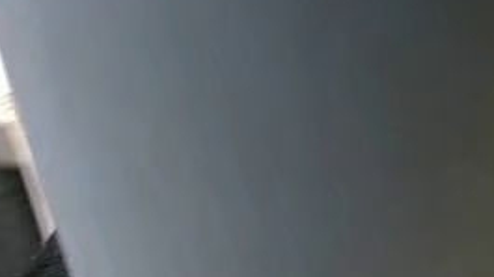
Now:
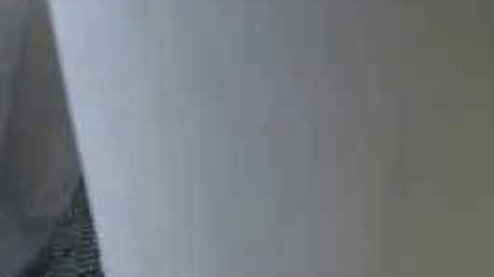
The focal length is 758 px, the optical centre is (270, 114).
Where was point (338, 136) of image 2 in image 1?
out of view
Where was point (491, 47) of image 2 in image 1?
out of view
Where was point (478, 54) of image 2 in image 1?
out of view
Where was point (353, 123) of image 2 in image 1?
out of view
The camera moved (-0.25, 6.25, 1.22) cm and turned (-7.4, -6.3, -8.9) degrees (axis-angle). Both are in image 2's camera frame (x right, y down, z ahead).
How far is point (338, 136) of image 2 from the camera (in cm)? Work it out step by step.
Same point in image 1: out of view, so can't triangulate
Estimated depth ≈ 4.9 cm
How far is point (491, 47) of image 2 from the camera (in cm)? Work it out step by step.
Same point in image 1: out of view, so can't triangulate
Estimated depth ≈ 4.4 cm
